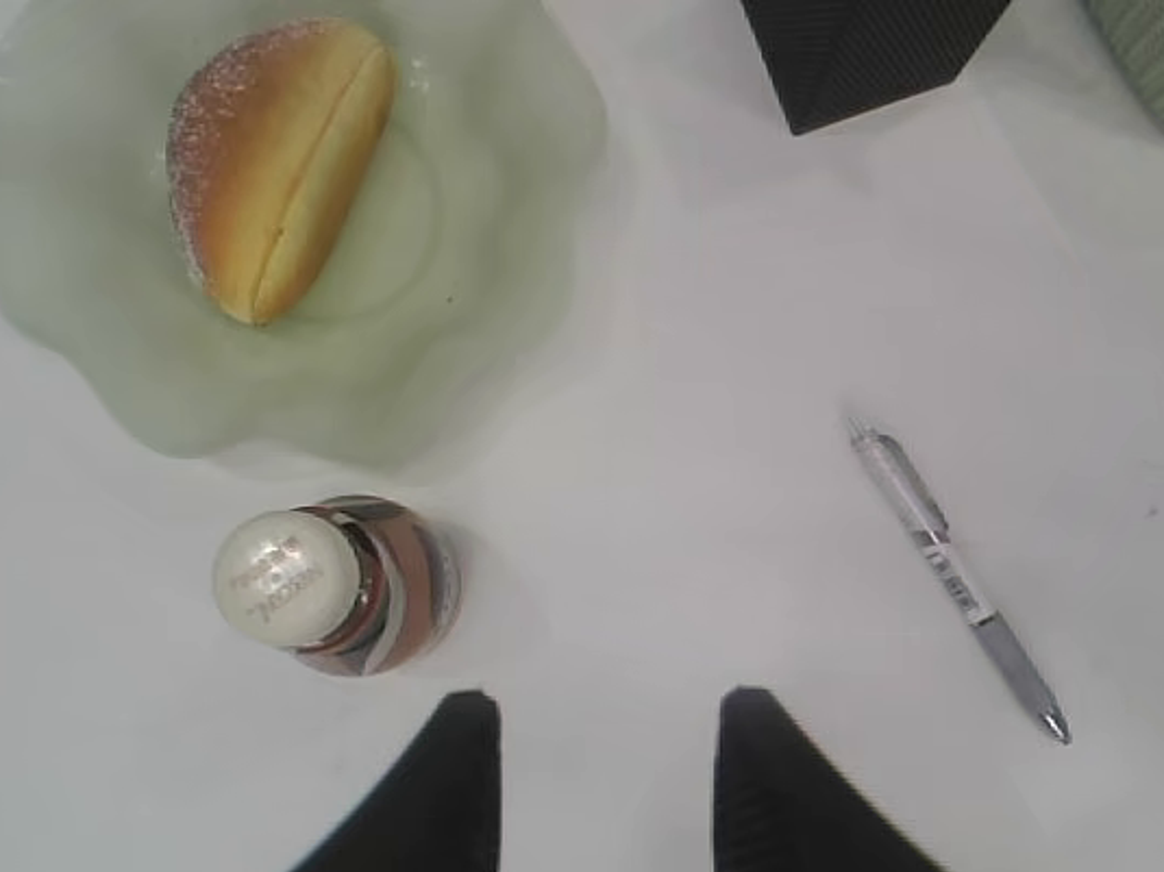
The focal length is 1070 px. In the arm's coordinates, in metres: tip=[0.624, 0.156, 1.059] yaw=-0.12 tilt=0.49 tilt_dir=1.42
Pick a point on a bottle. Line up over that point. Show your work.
Bottle: at (347, 581)
Going straight down, the gripper lands at: (582, 658)
Error right in the picture ≈ -0.057 m
Error up in the picture ≈ 0.024 m
Picture right, in the arm's axes = (cos(yaw), sin(yaw)) = (cos(-0.12), sin(-0.12)) = (0.993, -0.120)
Picture up, in the arm's axes = (-sin(yaw), cos(yaw)) = (0.120, 0.993)
Move = error right × picture right + error up × picture up = -0.057 × (0.993, -0.120) + 0.024 × (0.120, 0.993) = (-0.054, 0.031) m
Goal = tip + move = (0.624, 0.156) + (-0.054, 0.031) = (0.570, 0.187) m
Distance to move = √((-0.054)² + 0.031²) = 0.062 m
Already lined up (within 0.02 m)? 0.062 ≥ 0.02, so no
